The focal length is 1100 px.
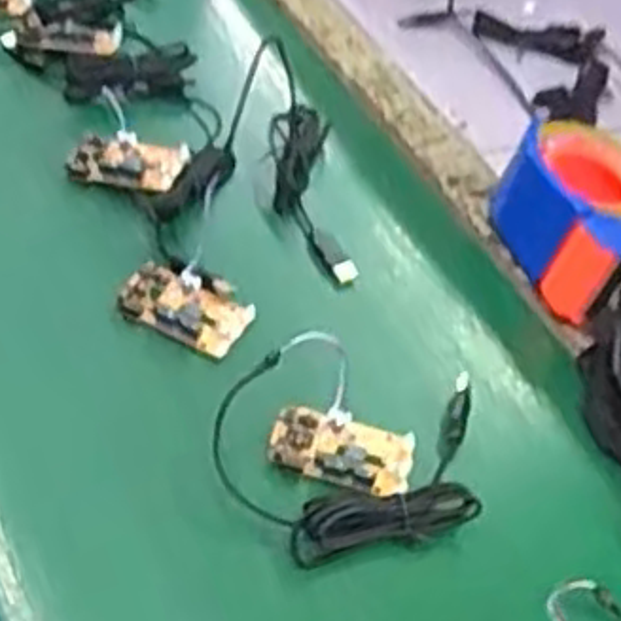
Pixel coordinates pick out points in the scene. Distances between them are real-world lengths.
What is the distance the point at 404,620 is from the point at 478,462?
0.381 ft

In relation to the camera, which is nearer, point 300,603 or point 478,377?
point 300,603

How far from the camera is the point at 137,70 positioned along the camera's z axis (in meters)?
0.84

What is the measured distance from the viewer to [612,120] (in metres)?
0.95

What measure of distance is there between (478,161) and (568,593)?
37.4 cm

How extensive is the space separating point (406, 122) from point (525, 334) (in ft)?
0.72

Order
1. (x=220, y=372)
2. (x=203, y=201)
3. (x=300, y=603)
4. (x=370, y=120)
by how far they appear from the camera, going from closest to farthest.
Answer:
(x=300, y=603)
(x=220, y=372)
(x=203, y=201)
(x=370, y=120)

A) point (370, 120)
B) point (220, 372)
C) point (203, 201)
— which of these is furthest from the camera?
point (370, 120)

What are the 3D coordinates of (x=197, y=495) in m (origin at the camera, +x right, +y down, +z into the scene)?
(-0.062, 0.101, 0.599)

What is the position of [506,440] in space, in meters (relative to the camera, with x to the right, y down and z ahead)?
(0.115, 0.077, 0.661)

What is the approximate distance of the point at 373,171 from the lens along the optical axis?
2.700ft

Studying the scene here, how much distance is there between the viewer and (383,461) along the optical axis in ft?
2.06

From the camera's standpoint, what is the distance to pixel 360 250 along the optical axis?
760mm

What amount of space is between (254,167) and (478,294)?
0.18m

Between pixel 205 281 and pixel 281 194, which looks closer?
pixel 205 281

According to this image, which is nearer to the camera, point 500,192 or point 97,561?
point 97,561

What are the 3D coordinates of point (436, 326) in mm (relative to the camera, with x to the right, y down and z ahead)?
(80, 11, 721)

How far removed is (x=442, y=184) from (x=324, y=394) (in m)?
0.25

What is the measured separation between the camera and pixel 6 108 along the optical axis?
0.85 meters

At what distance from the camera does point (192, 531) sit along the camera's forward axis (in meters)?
0.58

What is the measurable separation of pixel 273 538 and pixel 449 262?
0.27 metres

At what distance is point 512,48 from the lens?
0.99 metres

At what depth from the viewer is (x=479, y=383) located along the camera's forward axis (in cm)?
68.7
